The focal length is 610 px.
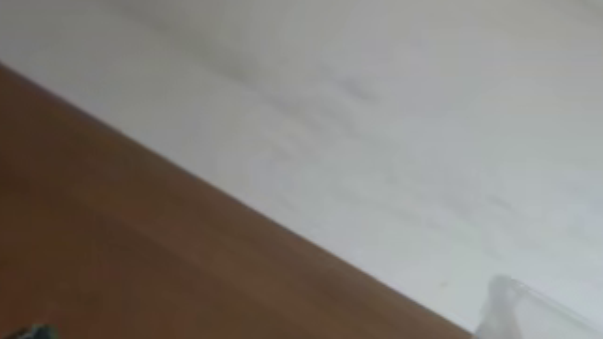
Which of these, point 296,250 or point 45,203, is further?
point 296,250

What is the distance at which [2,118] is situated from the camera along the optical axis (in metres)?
0.577

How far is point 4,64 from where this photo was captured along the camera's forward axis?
67.3 cm

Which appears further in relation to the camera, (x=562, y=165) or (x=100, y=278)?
(x=562, y=165)

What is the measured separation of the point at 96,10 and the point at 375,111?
0.304m

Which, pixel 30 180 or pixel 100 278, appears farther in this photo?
pixel 30 180

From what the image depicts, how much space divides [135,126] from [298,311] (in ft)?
0.896

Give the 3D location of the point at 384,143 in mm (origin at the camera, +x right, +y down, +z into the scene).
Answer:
(88, -27, 626)

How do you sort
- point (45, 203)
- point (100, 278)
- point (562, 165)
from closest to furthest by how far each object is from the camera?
point (100, 278)
point (45, 203)
point (562, 165)

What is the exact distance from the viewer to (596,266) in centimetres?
62.4

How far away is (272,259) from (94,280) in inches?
7.36

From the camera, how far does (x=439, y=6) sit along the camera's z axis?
57.5cm

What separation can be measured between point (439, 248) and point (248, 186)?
0.216 m

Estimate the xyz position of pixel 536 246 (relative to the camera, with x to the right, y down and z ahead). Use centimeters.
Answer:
(25.0, 8.2, 62.9)

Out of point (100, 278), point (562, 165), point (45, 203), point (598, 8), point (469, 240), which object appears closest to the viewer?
point (100, 278)

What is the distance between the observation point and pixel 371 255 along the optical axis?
0.664 meters

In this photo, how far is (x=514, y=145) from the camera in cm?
60.2

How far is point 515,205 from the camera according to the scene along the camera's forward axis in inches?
24.40

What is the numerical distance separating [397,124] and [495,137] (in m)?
0.100

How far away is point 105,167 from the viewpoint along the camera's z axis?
23.37 inches

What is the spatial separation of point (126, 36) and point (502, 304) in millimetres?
452

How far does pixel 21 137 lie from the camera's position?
56.9 centimetres

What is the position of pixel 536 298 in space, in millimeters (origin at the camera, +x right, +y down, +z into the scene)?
(182, 100, 459)
